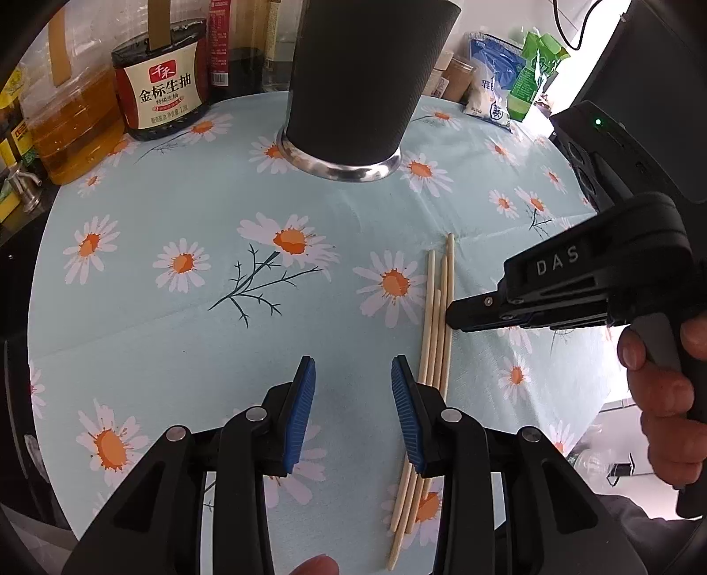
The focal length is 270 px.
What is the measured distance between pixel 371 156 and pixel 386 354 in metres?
0.156

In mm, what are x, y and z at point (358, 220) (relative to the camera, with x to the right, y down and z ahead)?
(3, -55, 196)

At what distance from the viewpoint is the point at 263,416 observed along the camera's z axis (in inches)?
2.98

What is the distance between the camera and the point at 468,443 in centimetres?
6.4

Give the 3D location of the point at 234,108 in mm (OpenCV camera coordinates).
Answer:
(-132, -206, 227)

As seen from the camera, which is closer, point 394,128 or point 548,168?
point 394,128

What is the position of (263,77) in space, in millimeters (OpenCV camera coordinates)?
(-104, -250, 225)

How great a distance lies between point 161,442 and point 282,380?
8.6 cm

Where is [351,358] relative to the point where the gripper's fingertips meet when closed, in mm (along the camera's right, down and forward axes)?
(-2, 2, 25)

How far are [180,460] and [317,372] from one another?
9.9cm

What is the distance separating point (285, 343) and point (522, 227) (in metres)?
0.262

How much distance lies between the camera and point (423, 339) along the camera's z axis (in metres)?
0.170

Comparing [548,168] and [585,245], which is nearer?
[585,245]

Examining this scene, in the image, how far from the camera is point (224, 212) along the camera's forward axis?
0.572 ft

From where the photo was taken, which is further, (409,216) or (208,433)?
(409,216)

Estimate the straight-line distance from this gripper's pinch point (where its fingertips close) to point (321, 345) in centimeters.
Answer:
3.1

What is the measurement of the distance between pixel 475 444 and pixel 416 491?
0.100 metres

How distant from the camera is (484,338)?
0.182 metres

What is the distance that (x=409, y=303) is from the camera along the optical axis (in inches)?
7.02

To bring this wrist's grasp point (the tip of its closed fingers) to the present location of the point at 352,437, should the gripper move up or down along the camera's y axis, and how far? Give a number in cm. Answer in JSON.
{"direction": "down", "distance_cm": 4.3}

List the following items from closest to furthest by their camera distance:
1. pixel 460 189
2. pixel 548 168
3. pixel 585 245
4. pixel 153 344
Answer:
pixel 585 245 → pixel 153 344 → pixel 460 189 → pixel 548 168

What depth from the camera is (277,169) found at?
0.201 meters

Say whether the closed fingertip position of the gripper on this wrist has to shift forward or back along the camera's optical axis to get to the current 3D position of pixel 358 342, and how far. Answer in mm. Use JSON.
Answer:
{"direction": "forward", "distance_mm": 30}

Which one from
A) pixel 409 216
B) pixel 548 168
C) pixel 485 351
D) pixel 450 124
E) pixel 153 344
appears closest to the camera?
pixel 153 344

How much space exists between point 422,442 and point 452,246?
6.56 inches

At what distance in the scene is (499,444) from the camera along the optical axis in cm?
6.8

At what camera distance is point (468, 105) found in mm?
332
